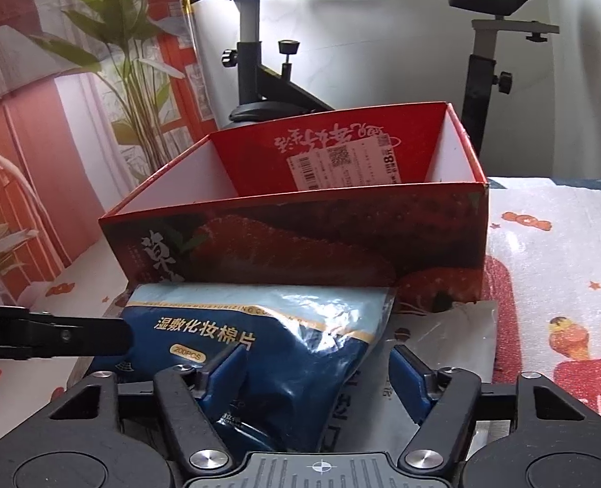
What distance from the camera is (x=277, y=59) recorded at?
41.11 inches

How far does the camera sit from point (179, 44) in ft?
2.377

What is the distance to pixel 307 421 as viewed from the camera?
132mm

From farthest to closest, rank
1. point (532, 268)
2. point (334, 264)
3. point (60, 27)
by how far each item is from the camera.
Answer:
point (60, 27)
point (532, 268)
point (334, 264)

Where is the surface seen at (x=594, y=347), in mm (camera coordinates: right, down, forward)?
(217, 74, 197)

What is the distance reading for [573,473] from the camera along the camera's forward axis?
4.3 cm

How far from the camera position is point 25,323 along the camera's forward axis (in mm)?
102

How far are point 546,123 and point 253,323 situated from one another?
1.125m

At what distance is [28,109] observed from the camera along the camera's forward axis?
1.425ft

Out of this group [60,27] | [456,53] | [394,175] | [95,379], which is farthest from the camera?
[456,53]

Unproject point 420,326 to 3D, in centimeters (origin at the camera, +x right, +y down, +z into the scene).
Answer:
(6.8, 4.6, 19.6)

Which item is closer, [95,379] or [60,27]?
[95,379]

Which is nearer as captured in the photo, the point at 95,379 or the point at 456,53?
the point at 95,379

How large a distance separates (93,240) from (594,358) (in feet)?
2.347

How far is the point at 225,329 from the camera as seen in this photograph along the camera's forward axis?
0.166 meters

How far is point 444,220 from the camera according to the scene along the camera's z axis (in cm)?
20.1

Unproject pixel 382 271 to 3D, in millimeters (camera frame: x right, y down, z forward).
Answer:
(53, 18, 234)

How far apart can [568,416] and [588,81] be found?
2.666ft

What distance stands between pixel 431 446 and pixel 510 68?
1.126 meters

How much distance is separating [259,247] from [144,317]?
95mm

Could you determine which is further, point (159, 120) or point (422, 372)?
point (159, 120)

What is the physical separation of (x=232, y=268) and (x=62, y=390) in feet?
0.768

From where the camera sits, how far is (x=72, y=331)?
0.123 metres
